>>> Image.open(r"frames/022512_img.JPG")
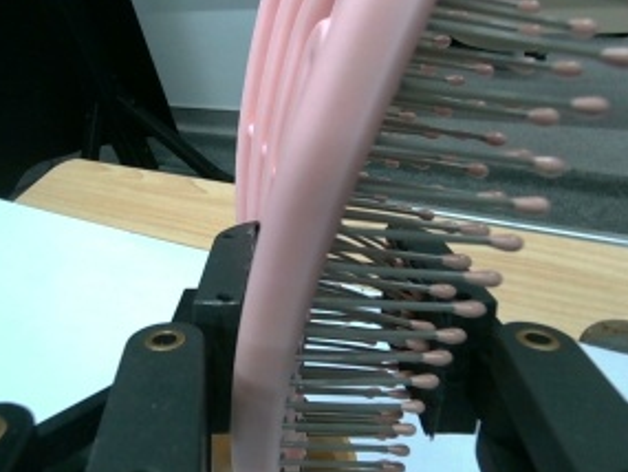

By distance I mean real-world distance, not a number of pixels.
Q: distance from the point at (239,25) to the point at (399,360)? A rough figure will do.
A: 144cm
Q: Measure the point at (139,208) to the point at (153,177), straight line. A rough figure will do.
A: 5cm
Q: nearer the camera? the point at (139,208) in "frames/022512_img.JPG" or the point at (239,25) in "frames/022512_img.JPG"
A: the point at (139,208) in "frames/022512_img.JPG"
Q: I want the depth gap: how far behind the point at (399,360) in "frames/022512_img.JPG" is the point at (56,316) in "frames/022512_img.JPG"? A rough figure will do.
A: 25cm
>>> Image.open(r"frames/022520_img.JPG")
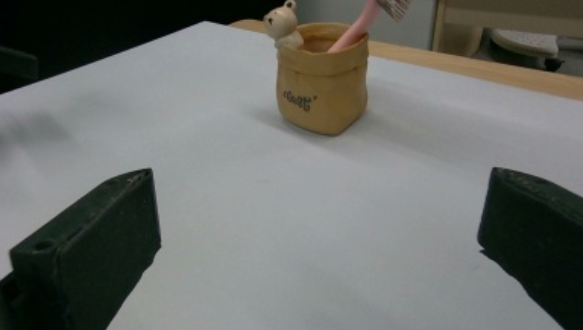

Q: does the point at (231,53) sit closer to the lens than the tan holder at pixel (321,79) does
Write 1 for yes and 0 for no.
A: 0
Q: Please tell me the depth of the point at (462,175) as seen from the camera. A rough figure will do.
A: 24cm
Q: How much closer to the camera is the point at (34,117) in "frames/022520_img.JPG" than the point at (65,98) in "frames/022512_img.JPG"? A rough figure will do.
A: 98cm
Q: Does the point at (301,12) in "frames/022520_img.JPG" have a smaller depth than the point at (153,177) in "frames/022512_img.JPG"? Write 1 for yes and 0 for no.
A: 0
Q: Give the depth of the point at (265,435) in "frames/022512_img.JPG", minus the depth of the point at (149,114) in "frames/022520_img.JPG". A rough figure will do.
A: -30cm
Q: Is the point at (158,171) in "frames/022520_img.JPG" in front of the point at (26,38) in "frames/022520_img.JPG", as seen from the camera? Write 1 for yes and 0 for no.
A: 1
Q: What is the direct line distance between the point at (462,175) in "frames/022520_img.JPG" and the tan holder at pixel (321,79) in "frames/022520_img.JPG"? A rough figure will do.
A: 13cm
